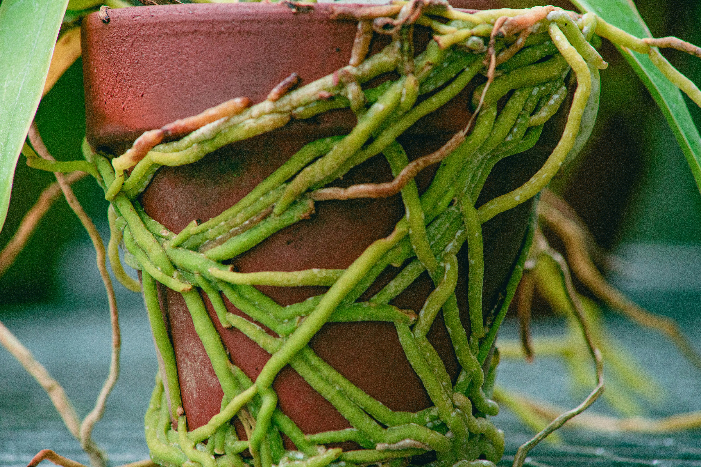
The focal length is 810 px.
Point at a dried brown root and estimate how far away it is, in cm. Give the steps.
Location: (390, 185)
Endpoints: (312, 199), (463, 140)
Apparent size = √((463 - 312)² + (199 - 140)²) = 162 px
Physical size ≈ 4.2 cm
Depth = focal length · physical size / apparent size = 810 · 4.2 / 162 = 21.0 cm
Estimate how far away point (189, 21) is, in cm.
21.2
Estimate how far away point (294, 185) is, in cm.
21.0
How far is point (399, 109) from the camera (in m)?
0.205
